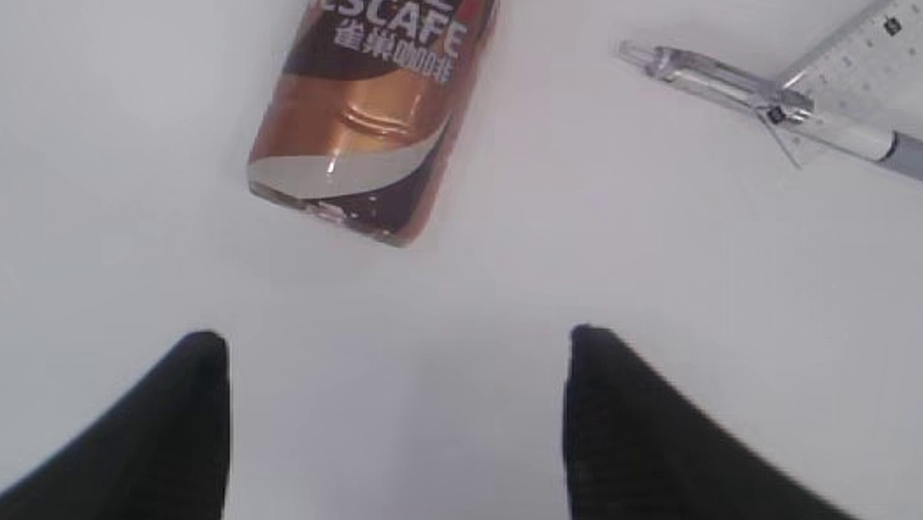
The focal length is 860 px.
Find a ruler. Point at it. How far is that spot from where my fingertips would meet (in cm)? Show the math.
Where the fingertips would meet: at (400, 391), depth ≈ 12.0 cm
Ruler: at (860, 71), depth ≈ 29.2 cm
Ahead = object depth − fingertip depth = 29.2 − 12.0 = 17.2 cm
Right of the fingertips ≈ 15.7 cm
Down from the fingertips ≈ -6.3 cm
Straight-line distance = √(ahead² + right² + down²) = √(17.2² + 15.7² + (-6.3)²) = 24.1 cm
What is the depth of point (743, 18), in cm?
30.3
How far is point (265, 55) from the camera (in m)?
0.30
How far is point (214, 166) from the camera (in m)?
0.30
